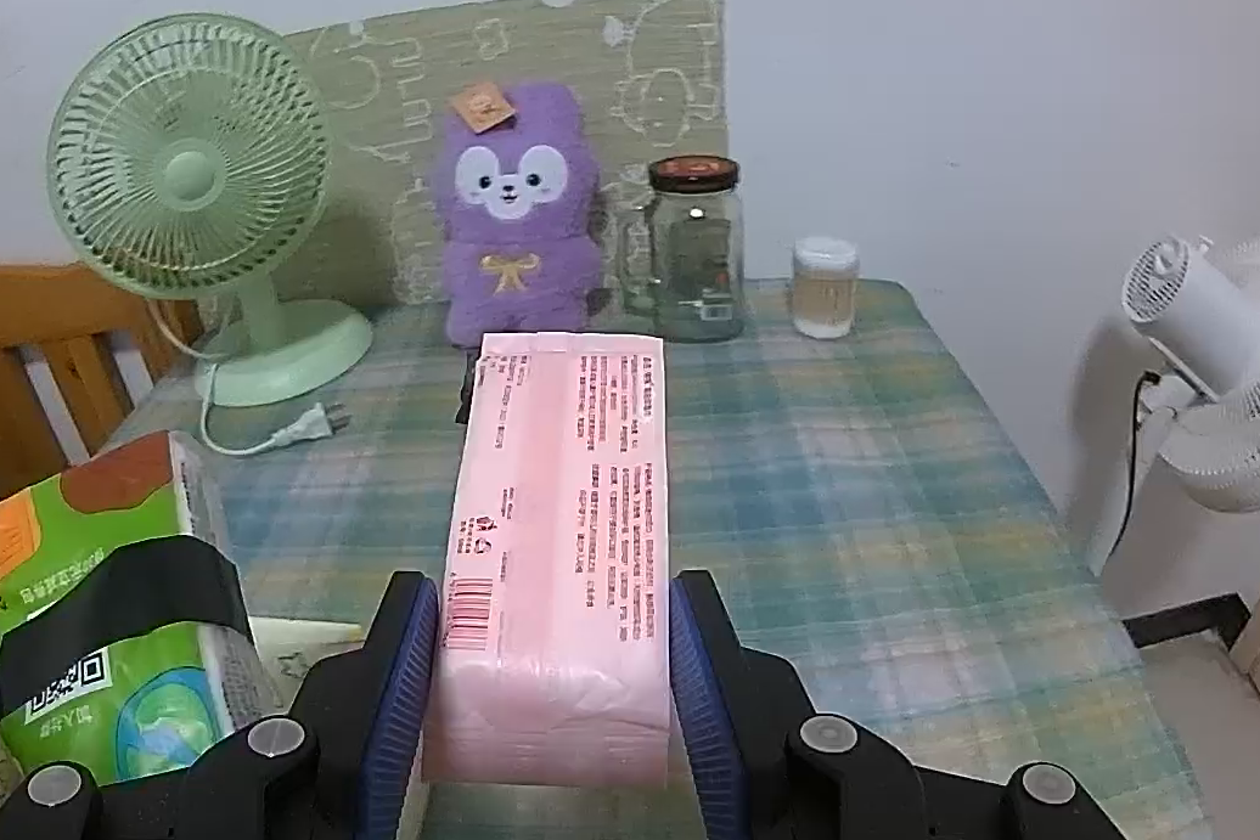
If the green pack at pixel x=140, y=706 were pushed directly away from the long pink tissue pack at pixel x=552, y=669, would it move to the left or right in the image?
Left
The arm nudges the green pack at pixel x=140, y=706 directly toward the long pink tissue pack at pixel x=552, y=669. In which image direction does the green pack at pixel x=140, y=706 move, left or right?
Right
